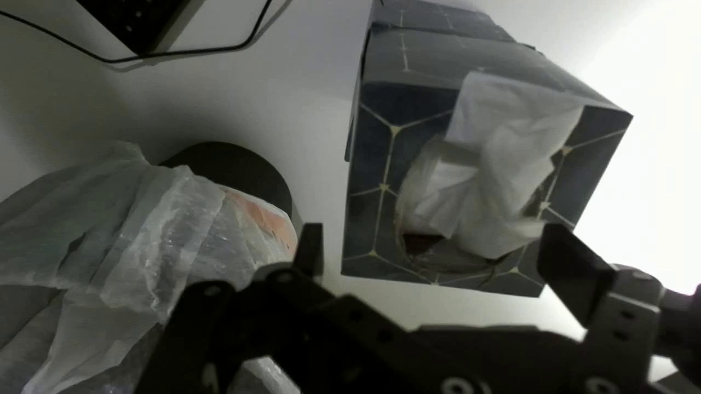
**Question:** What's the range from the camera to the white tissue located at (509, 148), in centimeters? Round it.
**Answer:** About 16 cm.

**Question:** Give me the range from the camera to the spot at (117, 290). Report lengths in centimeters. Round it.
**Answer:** About 23 cm.

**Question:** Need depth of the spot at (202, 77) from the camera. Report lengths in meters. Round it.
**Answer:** About 0.44 m.

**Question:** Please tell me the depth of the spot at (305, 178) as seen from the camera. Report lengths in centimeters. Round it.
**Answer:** About 51 cm.

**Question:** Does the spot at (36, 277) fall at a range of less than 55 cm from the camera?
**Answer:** Yep.

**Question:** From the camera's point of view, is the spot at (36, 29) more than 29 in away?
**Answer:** Nope.

